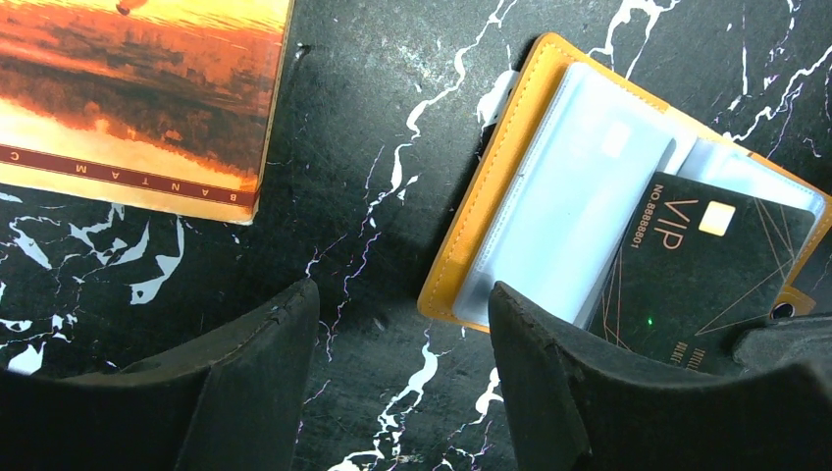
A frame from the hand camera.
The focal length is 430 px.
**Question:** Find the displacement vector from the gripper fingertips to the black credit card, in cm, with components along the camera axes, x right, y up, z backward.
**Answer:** (11.3, 1.6, -0.3)

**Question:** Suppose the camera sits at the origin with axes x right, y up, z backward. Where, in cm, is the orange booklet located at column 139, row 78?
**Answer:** (-6.6, 3.9, -10.2)

